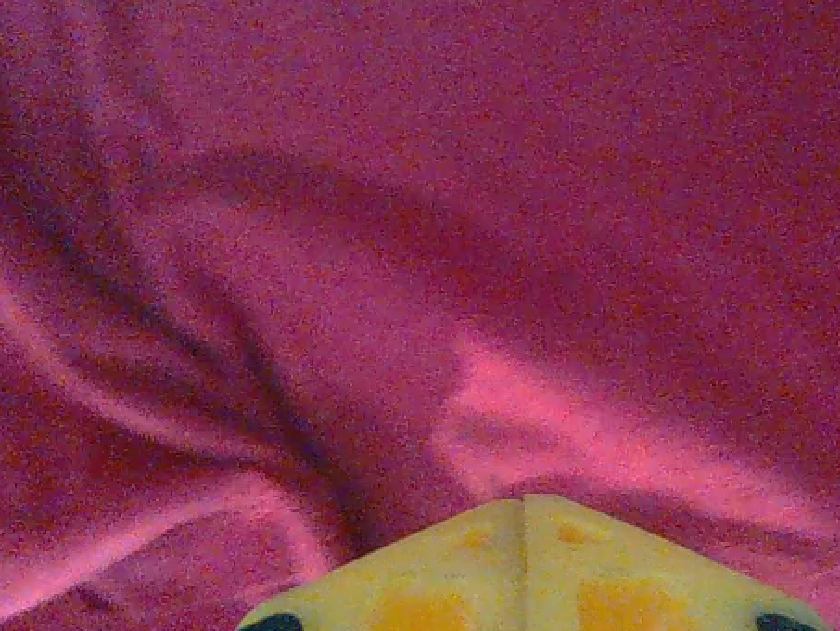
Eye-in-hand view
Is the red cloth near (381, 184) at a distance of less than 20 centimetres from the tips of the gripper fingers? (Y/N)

Y

